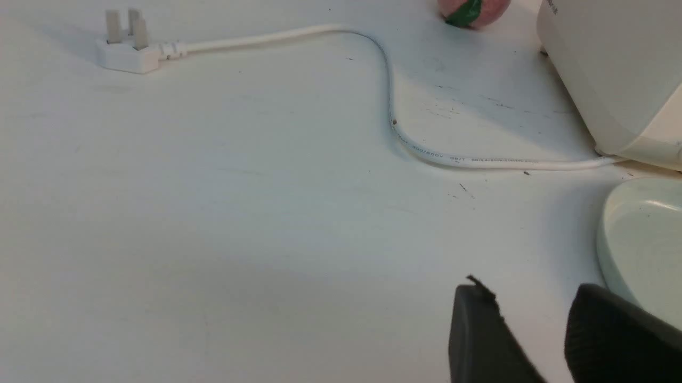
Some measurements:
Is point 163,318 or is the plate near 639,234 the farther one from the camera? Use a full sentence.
Depth comparison of point 163,318 and the plate near 639,234: the farther is the plate near 639,234.
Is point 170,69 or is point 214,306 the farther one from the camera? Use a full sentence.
Depth comparison of point 170,69 and point 214,306: the farther is point 170,69.
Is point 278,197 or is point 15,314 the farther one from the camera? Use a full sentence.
Depth comparison of point 278,197 and point 15,314: the farther is point 278,197.
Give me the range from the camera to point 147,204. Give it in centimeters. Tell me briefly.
The photo places point 147,204 at a depth of 24.2 centimeters.
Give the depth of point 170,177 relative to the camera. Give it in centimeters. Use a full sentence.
From the viewpoint of this photo, point 170,177 is 25.8 centimeters away.
